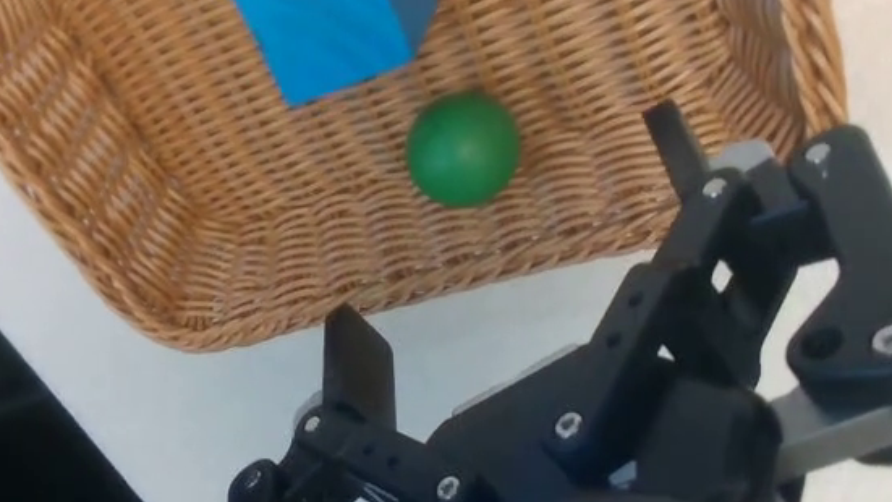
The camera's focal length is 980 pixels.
Width-wise, the green ball comes in at 4.3 centimetres.
The distance between the lens and the blue cube is 32.0 centimetres.
Looking at the woven basket and the green ball, what sits nearer the lens is the green ball.
